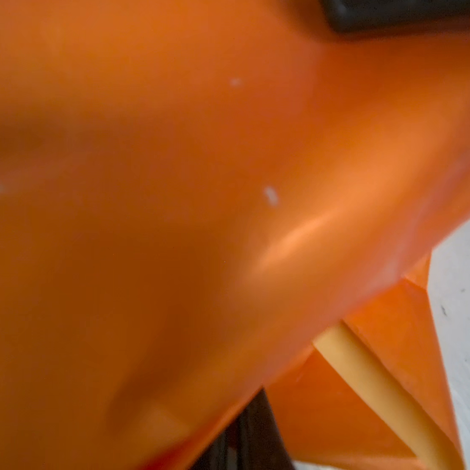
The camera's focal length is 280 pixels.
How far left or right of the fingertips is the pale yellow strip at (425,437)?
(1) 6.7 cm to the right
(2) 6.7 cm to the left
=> 1
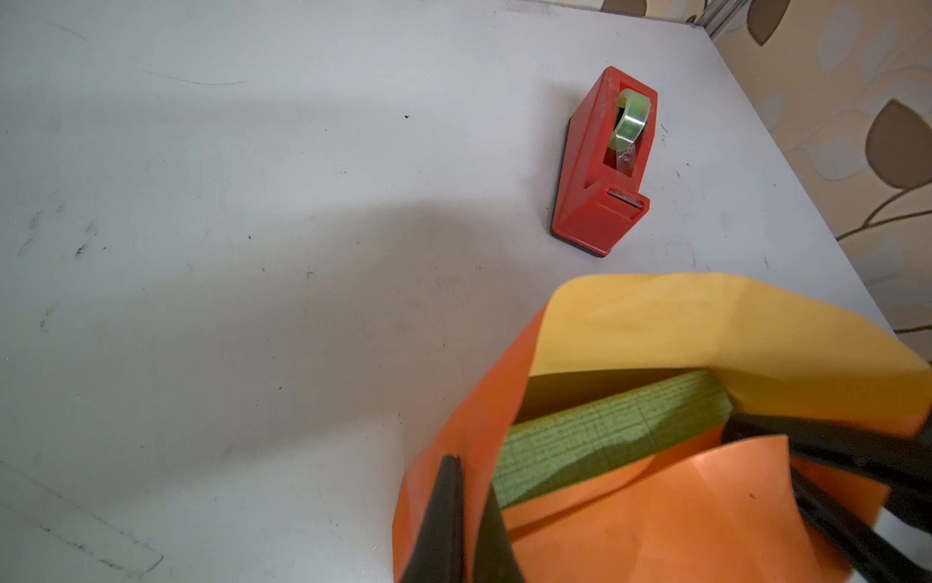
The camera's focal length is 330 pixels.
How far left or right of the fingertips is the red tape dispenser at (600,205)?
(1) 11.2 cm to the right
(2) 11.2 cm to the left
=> 1
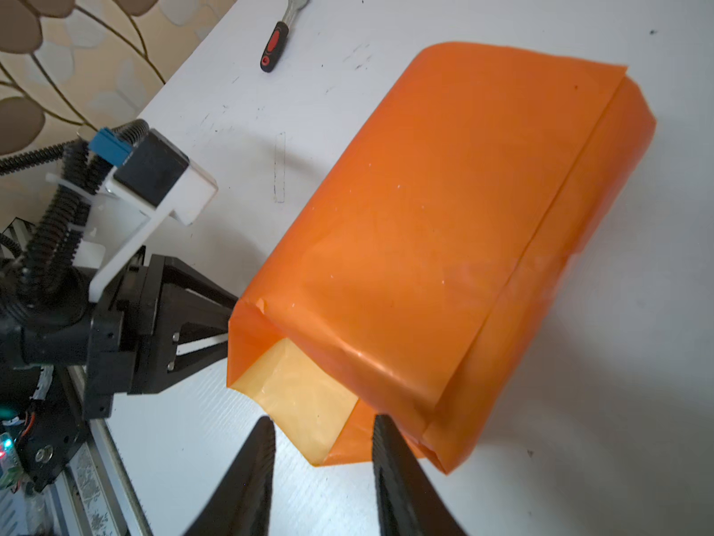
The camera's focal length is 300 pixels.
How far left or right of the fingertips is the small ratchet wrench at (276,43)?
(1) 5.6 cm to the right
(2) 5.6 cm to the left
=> 2
